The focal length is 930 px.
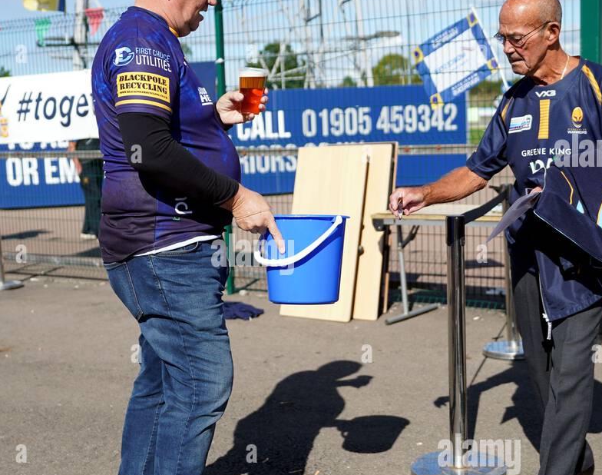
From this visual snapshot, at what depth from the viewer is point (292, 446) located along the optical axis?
16.7ft

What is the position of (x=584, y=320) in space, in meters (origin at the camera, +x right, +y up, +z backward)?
(1.17, -0.35, -3.89)

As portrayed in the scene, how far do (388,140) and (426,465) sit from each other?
502 centimetres

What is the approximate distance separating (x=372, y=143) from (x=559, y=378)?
5.26 m

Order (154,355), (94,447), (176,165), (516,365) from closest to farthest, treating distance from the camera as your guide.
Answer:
(176,165)
(154,355)
(94,447)
(516,365)

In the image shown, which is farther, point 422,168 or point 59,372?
point 422,168

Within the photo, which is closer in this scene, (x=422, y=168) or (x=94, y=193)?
(x=422, y=168)

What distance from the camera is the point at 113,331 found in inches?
320

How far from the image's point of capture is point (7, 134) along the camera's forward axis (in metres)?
10.8

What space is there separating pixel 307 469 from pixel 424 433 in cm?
84

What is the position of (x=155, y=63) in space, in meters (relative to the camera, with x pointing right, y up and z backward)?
(-0.48, 0.58, -3.10)

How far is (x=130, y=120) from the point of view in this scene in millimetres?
3045

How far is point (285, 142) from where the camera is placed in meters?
10.5

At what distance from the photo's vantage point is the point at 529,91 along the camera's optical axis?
4.07 meters

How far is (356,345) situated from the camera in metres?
7.43

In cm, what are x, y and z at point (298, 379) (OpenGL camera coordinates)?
(-2, -99, -645)

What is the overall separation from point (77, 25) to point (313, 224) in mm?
7527

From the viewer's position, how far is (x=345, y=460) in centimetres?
489

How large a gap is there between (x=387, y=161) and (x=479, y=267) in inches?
87.2

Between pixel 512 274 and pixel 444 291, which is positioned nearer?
pixel 512 274

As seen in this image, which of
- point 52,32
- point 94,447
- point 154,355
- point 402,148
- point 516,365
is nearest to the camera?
point 154,355

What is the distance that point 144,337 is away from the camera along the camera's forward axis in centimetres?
358

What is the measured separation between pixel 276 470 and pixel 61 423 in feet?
5.20
